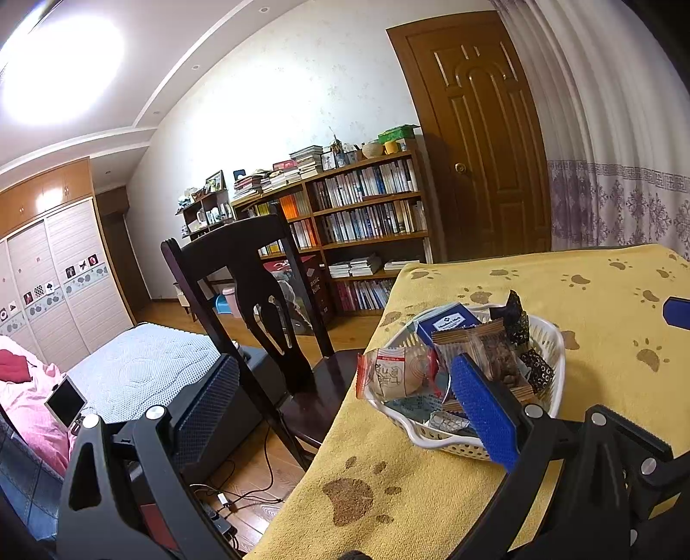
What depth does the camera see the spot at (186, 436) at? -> Approx. 6.5 cm
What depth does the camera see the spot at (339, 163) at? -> Approx. 169.2 cm
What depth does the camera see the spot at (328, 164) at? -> Approx. 172.0 cm
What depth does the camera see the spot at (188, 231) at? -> Approx. 277.9 cm
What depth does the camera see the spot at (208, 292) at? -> Approx. 312.9 cm
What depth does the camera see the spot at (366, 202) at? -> Approx. 168.9 cm
